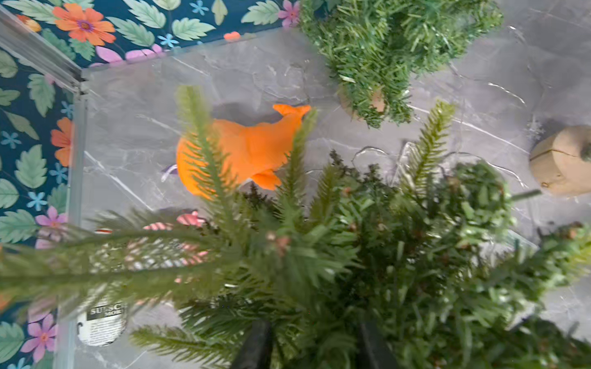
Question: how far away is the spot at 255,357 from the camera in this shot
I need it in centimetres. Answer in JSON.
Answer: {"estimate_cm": 7.5}

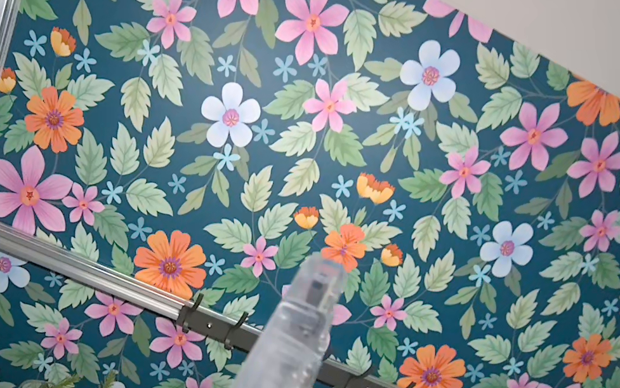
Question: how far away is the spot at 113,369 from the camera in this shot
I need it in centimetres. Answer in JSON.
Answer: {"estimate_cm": 66.1}

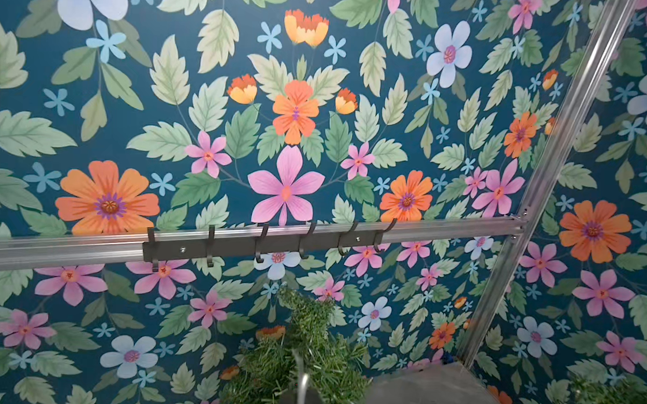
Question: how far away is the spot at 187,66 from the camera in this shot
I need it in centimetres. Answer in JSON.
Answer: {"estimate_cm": 39.8}

